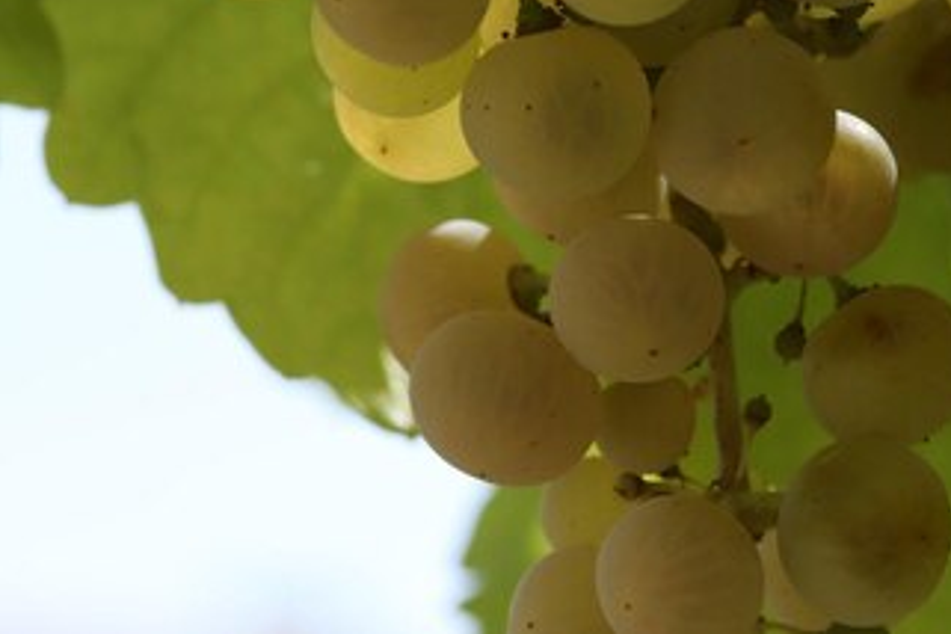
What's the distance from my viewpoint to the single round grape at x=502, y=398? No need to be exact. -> 30 centimetres
